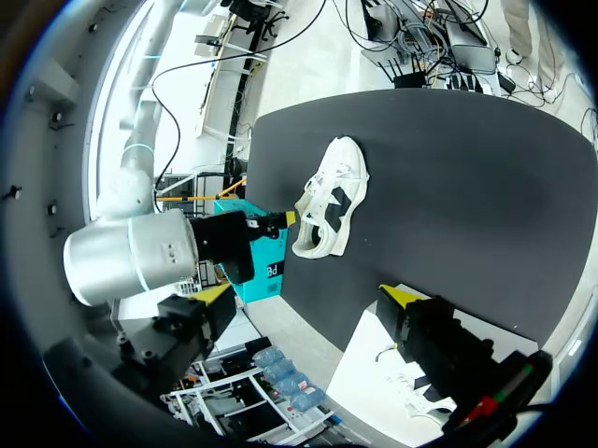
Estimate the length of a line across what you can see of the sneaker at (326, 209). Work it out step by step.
Real span ~ 27.8 cm
Edges: (308, 258), (353, 140)
Span in the image = sqrt((353 - 308)**2 + (258 - 140)**2) = 126 px
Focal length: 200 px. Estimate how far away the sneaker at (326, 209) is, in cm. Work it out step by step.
Depth = focal length * real span / span in the image = 200 * 27.8 / 126 = 44.1 cm
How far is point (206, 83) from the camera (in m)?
2.28
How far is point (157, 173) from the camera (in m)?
2.38
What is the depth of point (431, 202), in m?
0.31
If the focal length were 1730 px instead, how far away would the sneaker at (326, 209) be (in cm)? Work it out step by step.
Depth = focal length * real span / span in the image = 1730 * 27.8 / 126 = 381.7 cm
